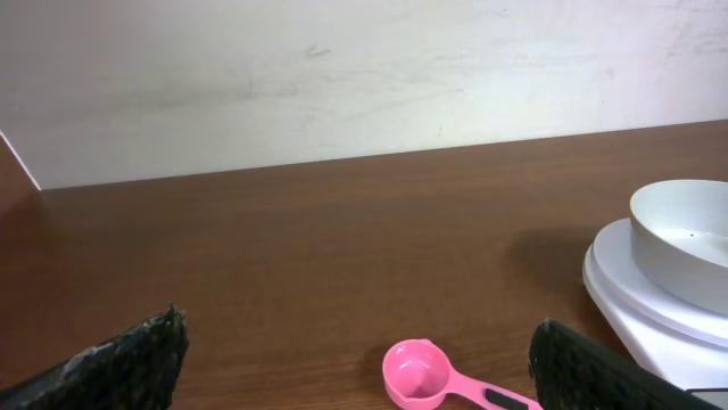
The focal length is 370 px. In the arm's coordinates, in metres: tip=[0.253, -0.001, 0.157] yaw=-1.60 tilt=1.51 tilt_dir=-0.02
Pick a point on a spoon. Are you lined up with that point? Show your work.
Spoon: at (427, 374)
Spot straight below the gripper: below the image
Error right in the image ~ 0.027 m
Error up in the image ~ 0.100 m
Image right, in the arm's axes = (cos(yaw), sin(yaw)) = (cos(-1.60), sin(-1.60)) = (-0.029, -1.000)
Image up, in the arm's axes = (-sin(yaw), cos(yaw)) = (1.000, -0.029)
Move = error right * image right + error up * image up = 0.027 * (-0.029, -1.000) + 0.100 * (1.000, -0.029) = (0.099, -0.030) m
Goal = tip + move = (0.253, -0.001) + (0.099, -0.030) = (0.352, -0.031) m
Length of the move = sqrt(0.099**2 + (-0.030)**2) = 0.103 m
Lined up (within 0.02 m)? 0.103 >= 0.02, so no
